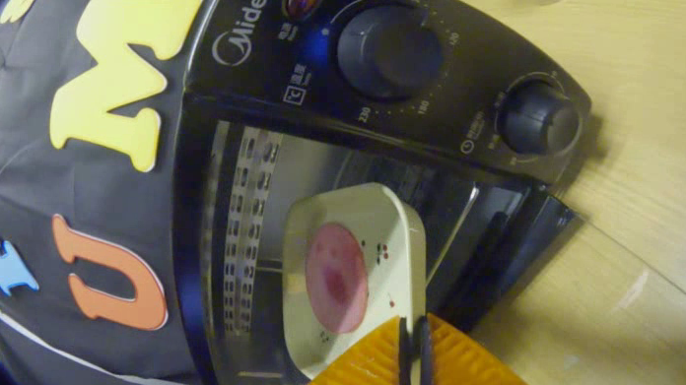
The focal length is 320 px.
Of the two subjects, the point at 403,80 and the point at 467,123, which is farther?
the point at 467,123

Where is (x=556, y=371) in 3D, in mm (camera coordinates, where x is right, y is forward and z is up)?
(124, 131, -128)

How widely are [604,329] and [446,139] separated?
14.8 cm

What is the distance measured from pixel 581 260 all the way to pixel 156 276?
0.751m

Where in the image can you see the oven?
(327, 160)

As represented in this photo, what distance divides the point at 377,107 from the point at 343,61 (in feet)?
0.074

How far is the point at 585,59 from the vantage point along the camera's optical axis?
151 mm

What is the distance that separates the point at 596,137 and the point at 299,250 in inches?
9.33

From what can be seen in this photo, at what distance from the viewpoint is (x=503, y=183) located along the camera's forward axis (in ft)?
0.465

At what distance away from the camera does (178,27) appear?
0.415 m

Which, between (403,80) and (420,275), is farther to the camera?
(420,275)

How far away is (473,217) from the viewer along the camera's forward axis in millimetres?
170

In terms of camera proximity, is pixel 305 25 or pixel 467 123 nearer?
pixel 305 25

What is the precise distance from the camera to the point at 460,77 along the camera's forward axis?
10.3 centimetres

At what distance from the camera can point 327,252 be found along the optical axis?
8.66 inches

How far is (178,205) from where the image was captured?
116mm

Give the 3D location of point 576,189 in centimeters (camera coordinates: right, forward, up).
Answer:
(14.0, 15.4, 0.3)

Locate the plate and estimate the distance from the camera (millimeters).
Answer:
(396,288), 147 millimeters

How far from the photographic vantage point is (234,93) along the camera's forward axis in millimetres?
96
